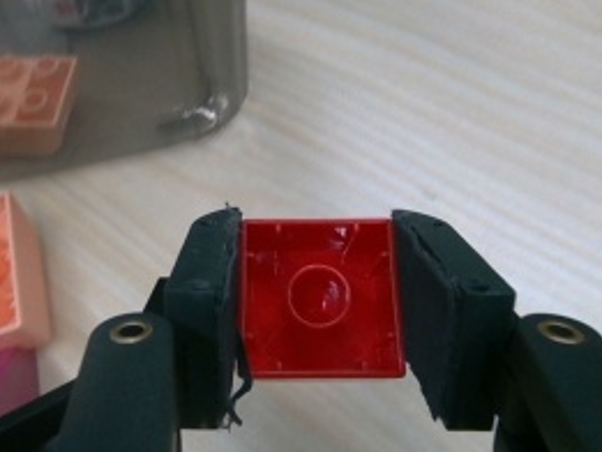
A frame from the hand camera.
The red brick at pixel <319, 298> has a depth from the camera of 9.9 centimeters.
From the viewpoint, point <206, 127> is farther than point <351, 326> by approximately 9.8 centimeters.
As far as I can tell, point <132, 114> is 19.5 centimeters from the camera.
